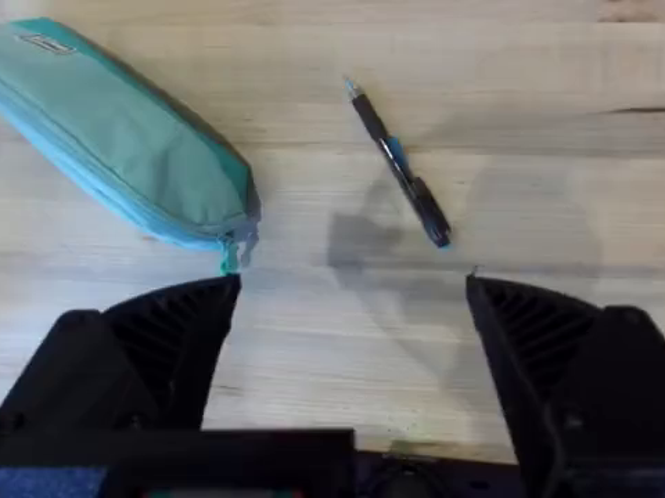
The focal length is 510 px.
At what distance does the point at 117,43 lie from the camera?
39.9 cm

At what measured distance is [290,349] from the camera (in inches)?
16.47

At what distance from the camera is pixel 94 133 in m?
0.321

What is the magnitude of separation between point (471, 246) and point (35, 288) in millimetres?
369

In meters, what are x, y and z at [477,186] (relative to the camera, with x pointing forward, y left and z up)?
(0.374, -0.108, 0.047)

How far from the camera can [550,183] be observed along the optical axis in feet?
1.199

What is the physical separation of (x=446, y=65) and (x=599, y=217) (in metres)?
0.157

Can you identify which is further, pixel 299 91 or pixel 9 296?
pixel 9 296

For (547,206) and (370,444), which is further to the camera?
(370,444)

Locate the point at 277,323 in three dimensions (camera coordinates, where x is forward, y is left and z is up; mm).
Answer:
(416, 44, -61)

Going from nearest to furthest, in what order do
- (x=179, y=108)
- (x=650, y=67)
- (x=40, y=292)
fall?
1. (x=650, y=67)
2. (x=179, y=108)
3. (x=40, y=292)

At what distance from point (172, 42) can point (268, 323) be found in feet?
0.764

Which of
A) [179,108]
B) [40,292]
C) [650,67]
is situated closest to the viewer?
[650,67]

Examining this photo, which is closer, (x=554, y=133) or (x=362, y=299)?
(x=554, y=133)

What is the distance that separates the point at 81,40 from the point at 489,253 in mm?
349

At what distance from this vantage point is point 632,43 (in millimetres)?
342

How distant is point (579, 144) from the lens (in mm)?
358

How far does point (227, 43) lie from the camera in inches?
15.19

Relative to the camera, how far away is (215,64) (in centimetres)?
39.0

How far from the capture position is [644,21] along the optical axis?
339 mm

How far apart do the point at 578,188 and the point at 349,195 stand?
168 mm

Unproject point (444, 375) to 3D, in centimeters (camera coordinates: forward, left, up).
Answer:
(40.2, -8.9, -10.1)

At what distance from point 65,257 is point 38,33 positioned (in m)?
0.177
